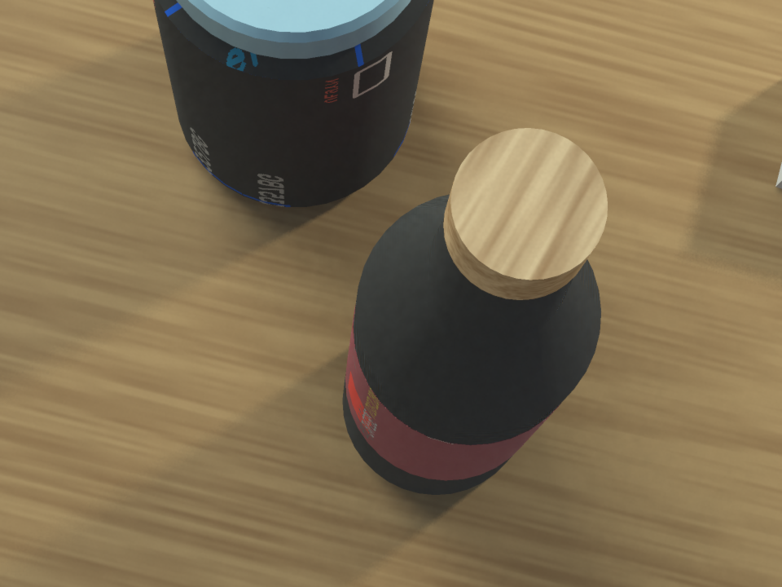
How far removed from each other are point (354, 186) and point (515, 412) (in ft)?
0.55

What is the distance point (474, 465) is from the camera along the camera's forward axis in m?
0.47

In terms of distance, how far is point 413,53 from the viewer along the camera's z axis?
0.47 m

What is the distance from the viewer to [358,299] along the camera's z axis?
409 millimetres

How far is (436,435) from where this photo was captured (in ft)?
1.38

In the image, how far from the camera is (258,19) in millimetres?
417

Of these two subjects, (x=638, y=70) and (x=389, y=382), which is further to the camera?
(x=638, y=70)

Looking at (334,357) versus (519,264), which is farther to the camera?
(334,357)

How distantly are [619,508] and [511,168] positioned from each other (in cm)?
24.3

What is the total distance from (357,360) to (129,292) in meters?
0.14

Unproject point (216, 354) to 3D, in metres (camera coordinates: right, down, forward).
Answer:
(-0.056, 0.020, 0.545)

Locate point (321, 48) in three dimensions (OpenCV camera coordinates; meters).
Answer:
(-0.018, -0.062, 0.425)

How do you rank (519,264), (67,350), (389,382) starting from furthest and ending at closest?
(67,350) > (389,382) > (519,264)

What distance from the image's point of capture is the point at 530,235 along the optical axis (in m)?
0.32

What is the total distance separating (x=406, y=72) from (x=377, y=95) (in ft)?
0.04

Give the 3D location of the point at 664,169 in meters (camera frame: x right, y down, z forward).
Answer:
(0.092, -0.042, 0.567)

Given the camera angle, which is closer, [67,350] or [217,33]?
[217,33]

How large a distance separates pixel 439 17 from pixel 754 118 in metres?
0.11

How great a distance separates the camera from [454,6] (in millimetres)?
577

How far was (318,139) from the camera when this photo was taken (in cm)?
48.5

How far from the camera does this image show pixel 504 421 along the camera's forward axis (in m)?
0.40

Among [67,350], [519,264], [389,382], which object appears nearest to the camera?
[519,264]

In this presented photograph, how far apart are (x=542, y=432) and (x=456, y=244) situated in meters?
0.23
